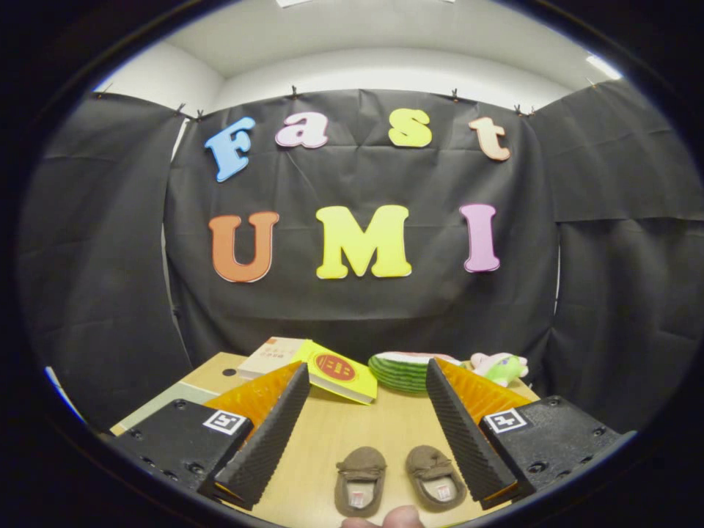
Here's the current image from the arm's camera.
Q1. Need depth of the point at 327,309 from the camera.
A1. 85.6 cm

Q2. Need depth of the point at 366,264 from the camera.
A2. 85.0 cm

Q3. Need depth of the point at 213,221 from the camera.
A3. 89.1 cm

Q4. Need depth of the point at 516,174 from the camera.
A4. 77.8 cm

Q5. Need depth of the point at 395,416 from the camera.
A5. 47.2 cm

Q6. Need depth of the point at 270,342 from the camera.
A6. 75.4 cm

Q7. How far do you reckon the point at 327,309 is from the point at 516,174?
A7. 101.1 cm

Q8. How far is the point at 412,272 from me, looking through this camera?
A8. 83.6 cm

